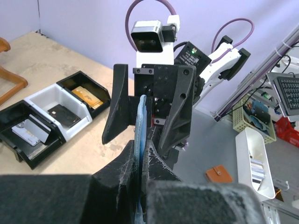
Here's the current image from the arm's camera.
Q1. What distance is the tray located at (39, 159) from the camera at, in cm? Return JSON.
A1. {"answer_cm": 50.9}

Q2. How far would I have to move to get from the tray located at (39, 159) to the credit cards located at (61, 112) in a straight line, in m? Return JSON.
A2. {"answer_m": 0.195}

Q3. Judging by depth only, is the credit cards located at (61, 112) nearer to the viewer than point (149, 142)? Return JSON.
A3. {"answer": false}

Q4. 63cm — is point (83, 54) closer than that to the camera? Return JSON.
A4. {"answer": false}

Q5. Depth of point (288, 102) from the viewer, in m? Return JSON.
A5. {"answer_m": 0.637}

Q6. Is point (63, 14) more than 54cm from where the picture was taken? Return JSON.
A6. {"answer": true}

